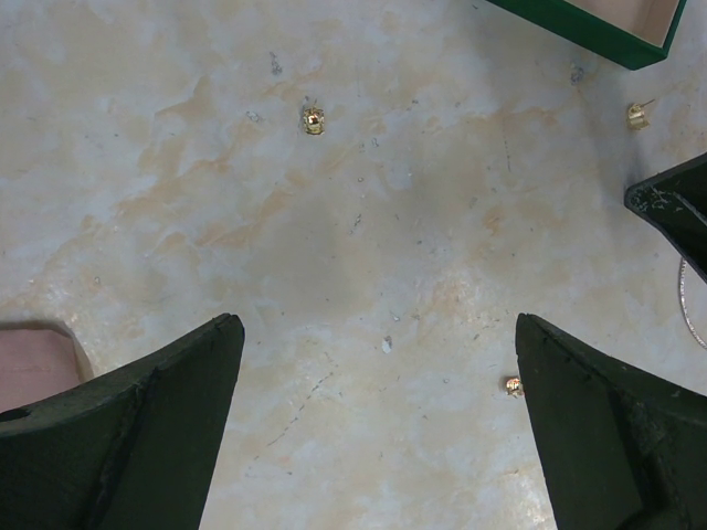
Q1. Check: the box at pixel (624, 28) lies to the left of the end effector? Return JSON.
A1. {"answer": false}

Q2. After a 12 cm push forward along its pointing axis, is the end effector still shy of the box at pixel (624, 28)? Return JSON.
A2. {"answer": true}

